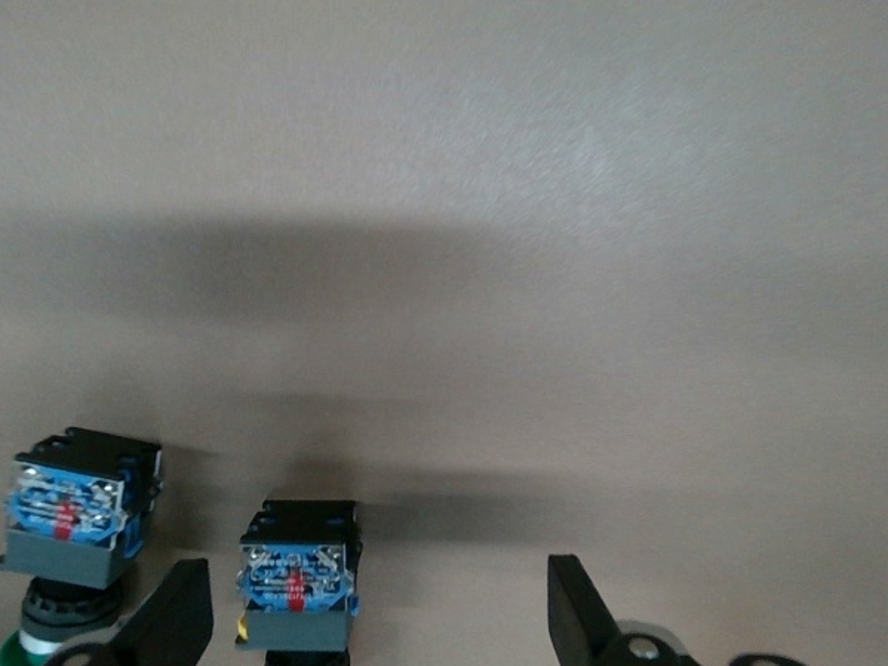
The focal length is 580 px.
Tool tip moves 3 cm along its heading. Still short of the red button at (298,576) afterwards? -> Nope
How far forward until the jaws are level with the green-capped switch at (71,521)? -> Around 0.011 m forward.
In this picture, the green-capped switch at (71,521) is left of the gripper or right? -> Hmm, left.
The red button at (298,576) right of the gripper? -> Nope
